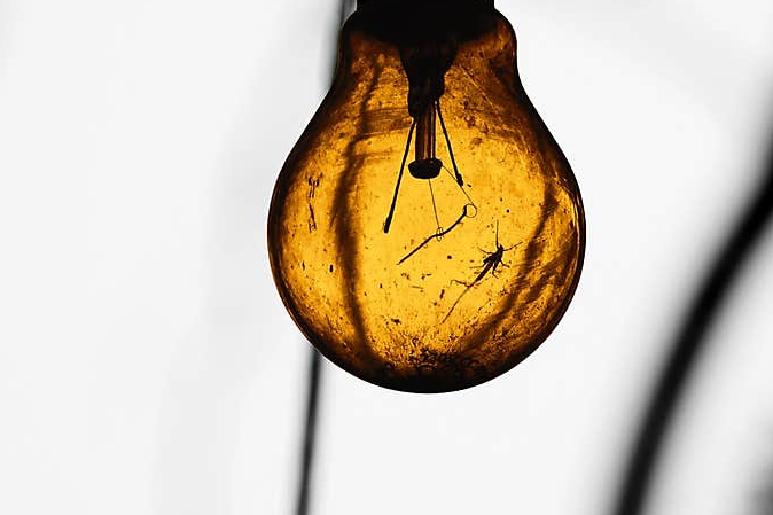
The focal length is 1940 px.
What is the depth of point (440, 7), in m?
0.38
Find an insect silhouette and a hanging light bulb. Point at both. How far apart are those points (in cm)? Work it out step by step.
Insect silhouette: pixel (486, 267), depth ~ 34.9 cm
Hanging light bulb: pixel (424, 85), depth ~ 36.7 cm
Gap in the image plane ~ 3.4 cm
Depth gap = 36.7 - 34.9 = 1.8 cm
Straight-line distance = sqrt(gap in the image plane**2 + depth gap**2) = sqrt(3.4**2 + 1.8**2) = 3.8 cm
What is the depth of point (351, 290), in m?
0.35
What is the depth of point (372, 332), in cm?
35.2
